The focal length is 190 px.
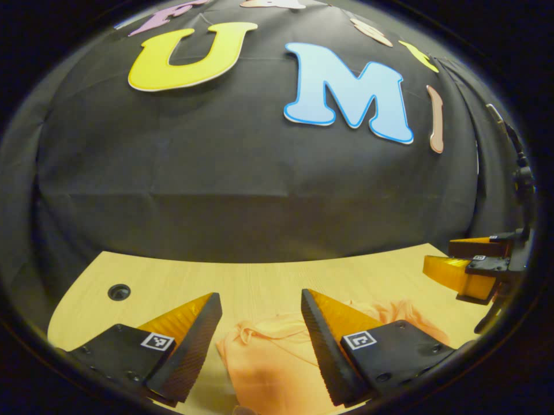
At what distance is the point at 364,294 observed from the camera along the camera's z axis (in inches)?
13.71

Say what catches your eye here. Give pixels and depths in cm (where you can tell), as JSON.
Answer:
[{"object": "light wooden table", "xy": [250, 283], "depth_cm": 37.1}, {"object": "orange shirt", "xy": [267, 357]}]

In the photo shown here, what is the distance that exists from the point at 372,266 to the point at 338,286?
0.518 ft

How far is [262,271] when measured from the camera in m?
0.418

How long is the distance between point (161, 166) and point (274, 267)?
1.240 ft

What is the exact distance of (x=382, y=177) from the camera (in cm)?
42.0

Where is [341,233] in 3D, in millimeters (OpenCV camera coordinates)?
(174, 76, 467)

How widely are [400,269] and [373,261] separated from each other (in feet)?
0.322

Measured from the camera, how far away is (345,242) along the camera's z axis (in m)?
0.483

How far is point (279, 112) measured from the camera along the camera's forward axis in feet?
1.120

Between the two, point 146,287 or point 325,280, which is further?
point 325,280

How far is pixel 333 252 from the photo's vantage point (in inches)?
19.31

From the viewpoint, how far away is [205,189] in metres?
0.364

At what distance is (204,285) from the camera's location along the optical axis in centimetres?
34.1

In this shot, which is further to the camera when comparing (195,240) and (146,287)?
(195,240)

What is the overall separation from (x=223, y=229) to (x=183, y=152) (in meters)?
0.214

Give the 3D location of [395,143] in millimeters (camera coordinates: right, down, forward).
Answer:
(318, -193, 388)

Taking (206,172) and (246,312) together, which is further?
(206,172)
